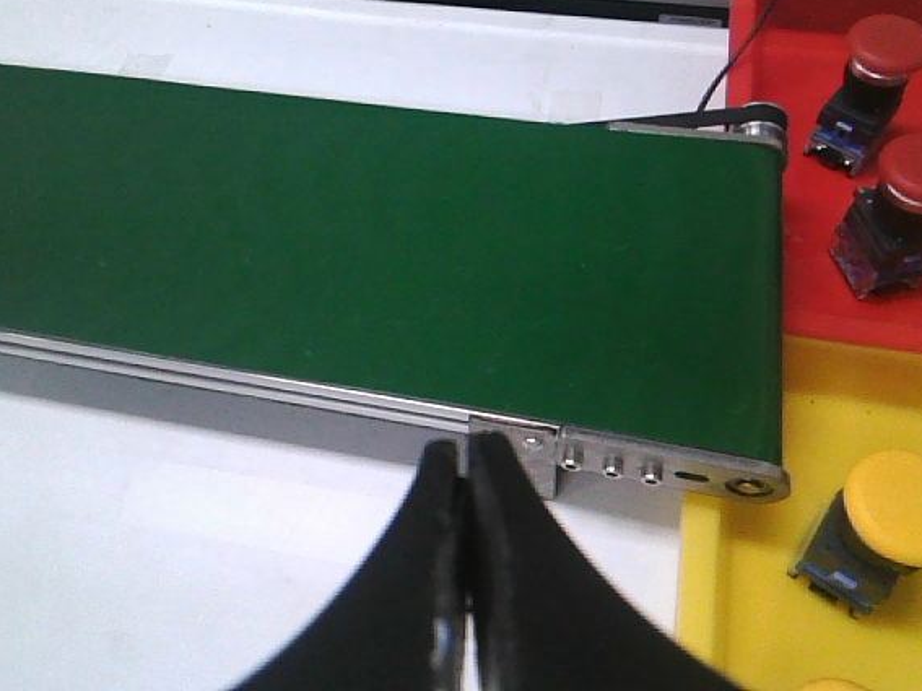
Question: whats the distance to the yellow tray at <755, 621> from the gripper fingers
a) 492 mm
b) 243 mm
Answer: b

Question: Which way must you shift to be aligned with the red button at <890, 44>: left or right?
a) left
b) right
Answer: b

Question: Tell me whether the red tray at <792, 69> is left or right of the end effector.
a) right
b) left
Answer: a

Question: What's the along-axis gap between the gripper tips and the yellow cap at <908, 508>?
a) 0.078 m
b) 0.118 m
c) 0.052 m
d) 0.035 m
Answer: b

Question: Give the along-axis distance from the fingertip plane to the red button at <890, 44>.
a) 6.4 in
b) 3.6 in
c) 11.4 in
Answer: c

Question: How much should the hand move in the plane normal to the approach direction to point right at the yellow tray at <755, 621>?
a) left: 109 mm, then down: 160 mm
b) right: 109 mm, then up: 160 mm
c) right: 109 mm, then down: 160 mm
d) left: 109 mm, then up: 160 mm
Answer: c

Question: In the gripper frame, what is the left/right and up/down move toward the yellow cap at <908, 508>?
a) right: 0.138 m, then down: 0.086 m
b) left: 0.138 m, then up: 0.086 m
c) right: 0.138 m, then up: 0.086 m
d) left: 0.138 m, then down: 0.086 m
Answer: a

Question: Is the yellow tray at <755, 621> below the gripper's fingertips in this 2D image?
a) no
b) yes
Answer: b

